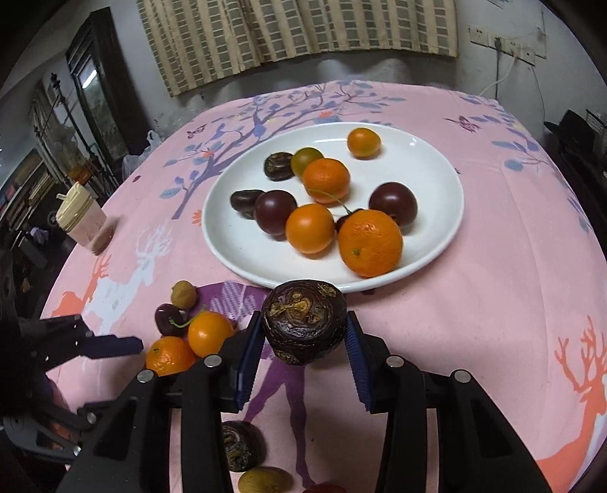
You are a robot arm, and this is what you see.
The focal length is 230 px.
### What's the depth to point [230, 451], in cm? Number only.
10.1

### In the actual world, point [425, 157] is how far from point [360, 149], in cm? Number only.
7.7

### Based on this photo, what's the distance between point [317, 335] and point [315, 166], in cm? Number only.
15.8

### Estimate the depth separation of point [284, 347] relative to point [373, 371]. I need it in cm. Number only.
3.2

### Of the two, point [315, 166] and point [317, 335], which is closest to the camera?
point [317, 335]

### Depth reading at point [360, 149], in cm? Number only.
24.9

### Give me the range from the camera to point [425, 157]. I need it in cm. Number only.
21.6

